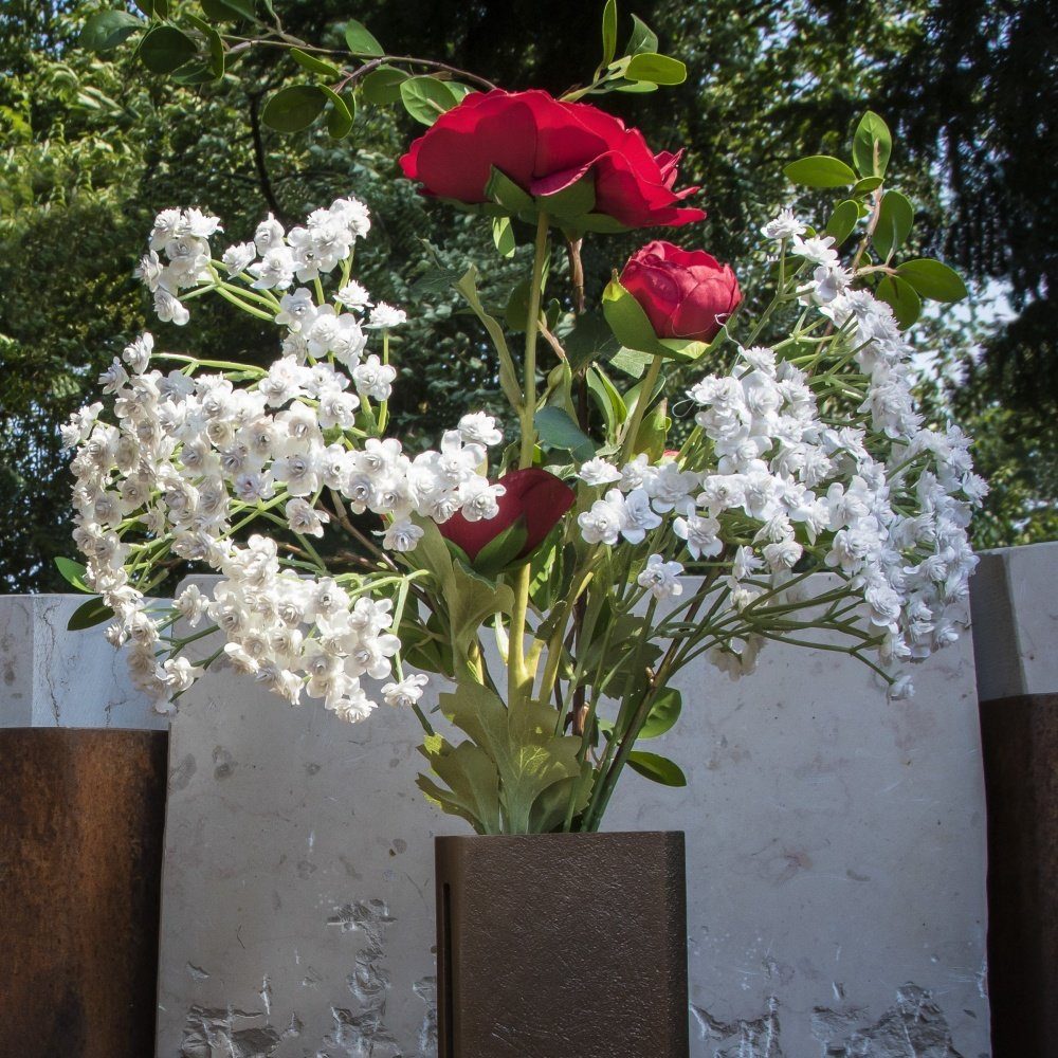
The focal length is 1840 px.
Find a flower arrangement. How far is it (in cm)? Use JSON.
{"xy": [551, 488], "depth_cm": 73.8}
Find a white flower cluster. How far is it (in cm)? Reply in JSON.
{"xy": [262, 470], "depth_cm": 73.2}
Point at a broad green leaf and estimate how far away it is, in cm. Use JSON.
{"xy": [495, 335], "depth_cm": 78.6}
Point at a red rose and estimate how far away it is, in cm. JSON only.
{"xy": [548, 157], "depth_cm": 73.0}
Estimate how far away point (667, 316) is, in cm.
74.3
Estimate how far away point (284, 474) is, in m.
0.693
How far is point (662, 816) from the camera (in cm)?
109.7
